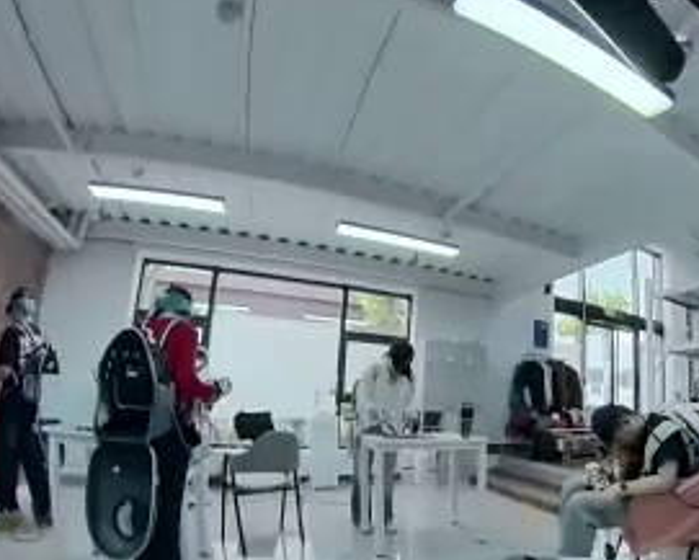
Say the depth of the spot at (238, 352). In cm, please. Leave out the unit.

521.1

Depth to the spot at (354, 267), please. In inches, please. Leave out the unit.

214.9

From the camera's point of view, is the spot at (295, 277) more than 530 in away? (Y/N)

N

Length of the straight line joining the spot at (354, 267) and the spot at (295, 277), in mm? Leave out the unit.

789

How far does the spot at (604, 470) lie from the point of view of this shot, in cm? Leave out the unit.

155.8

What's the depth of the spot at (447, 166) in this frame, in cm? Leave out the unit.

322.8

